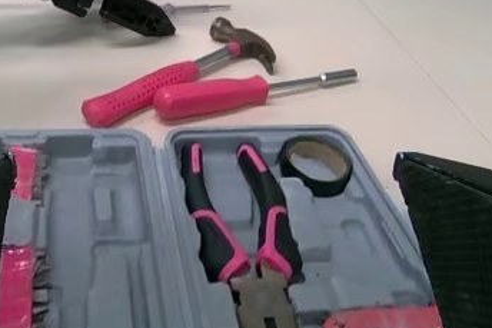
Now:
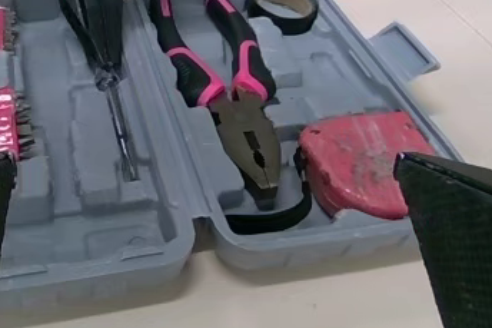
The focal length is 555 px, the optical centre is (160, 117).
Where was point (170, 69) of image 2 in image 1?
[195, 234]
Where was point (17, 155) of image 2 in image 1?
[29, 327]
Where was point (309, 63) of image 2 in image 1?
[340, 233]
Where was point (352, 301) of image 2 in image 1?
out of view
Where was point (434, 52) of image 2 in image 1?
hidden
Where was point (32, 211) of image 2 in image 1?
out of view
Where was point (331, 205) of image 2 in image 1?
out of view
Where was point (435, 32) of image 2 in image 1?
hidden
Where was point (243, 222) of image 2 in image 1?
out of view
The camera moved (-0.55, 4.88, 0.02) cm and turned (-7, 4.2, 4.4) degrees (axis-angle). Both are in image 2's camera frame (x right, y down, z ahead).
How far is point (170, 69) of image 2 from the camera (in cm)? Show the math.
In image 1: (195, 234)
Lens distortion: small
With the camera's turn undone = (195, 234) rotated by (7, -4.2, -4.4) degrees = (160, 163)
Disparity in y = 163 - 69 = 94 px
Pixels from centre = 163 - 117 = 46 px
Depth = (focal length * move down - pixels from centre * move ahead) / disparity = (555 * 4.88 - 46 * 0.02) / 94 = (2708.4 - 0.92) / 94 = 2707.48 / 94 = 28.8 cm
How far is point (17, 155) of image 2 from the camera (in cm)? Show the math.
In image 1: (29, 327)
Lens distortion: small
With the camera's turn undone = (29, 327) rotated by (7, -4.2, -4.4) degrees = (5, 266)
Disparity in y = 266 - 155 = 111 px
Pixels from centre = 266 - 117 = 149 px
Depth = (focal length * move down - pixels from centre * move ahead) / disparity = (555 * 4.88 - 149 * 0.02) / 111 = (2708.4 - 2.98) / 111 = 2705.42 / 111 = 24.4 cm
